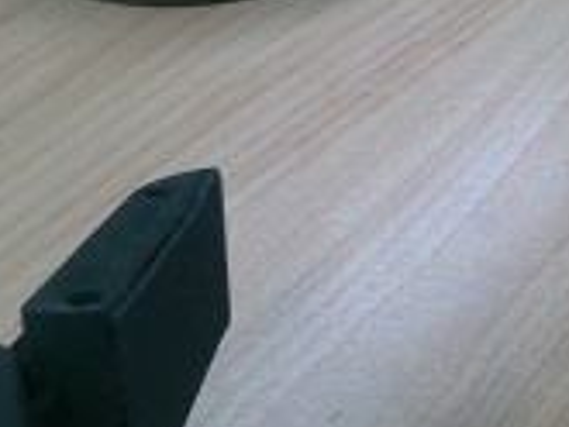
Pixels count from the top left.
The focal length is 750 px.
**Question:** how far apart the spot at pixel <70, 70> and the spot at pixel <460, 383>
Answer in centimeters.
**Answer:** Roughly 13.3 cm in a straight line.

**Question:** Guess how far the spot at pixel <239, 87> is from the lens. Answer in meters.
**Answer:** The camera is 0.194 m from the spot at pixel <239, 87>.

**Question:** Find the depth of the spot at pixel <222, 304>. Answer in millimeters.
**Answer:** Estimated at 102 mm.

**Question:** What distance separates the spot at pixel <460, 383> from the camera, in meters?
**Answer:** Depth: 0.137 m.

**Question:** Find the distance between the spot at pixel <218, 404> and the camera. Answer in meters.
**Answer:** Roughly 0.142 m.

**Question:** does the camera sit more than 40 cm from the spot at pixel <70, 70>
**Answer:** no

